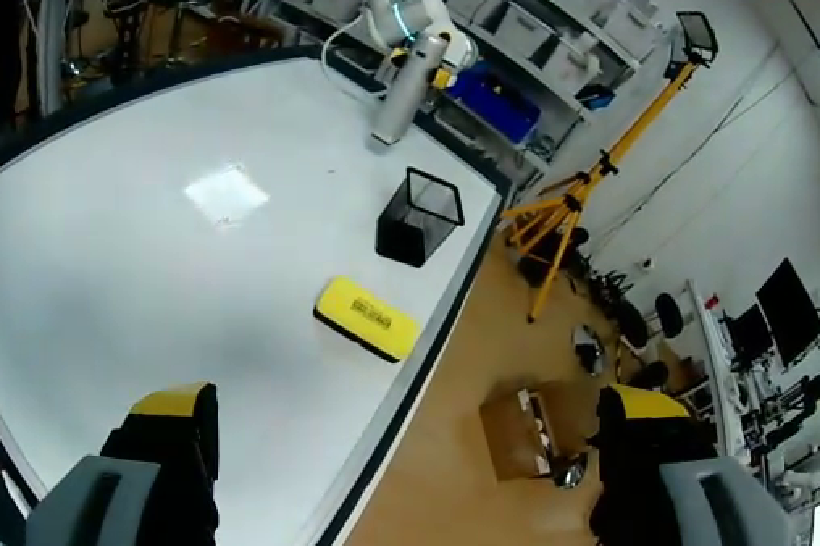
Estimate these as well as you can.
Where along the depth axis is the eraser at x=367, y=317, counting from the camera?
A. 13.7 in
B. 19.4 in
A. 13.7 in
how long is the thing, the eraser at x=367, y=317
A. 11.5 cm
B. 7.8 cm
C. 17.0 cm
A. 11.5 cm
